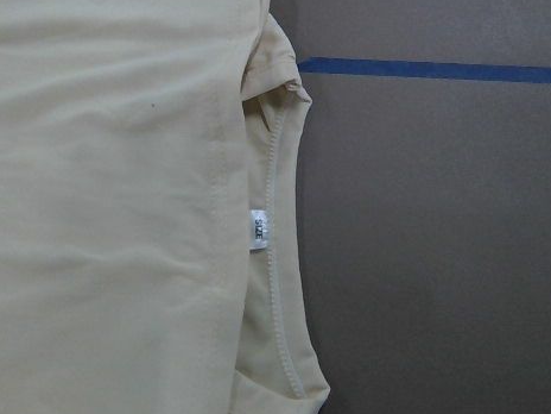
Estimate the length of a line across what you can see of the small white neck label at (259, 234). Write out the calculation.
True span ≈ 2.0 cm
Opposite edges: (259, 209), (259, 249)
Span in pixels = 249 - 209 = 40 px
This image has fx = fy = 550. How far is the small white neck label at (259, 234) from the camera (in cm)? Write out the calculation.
Depth = focal length · true span / span in pixels = 550 · 2.0 / 40 = 27.5 cm
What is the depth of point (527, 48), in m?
0.314
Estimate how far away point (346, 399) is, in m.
0.259
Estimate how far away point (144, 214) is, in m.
0.286
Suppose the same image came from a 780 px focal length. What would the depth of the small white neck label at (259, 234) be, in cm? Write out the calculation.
Depth = focal length · true span / span in pixels = 780 · 2.0 / 40 = 39.0 cm
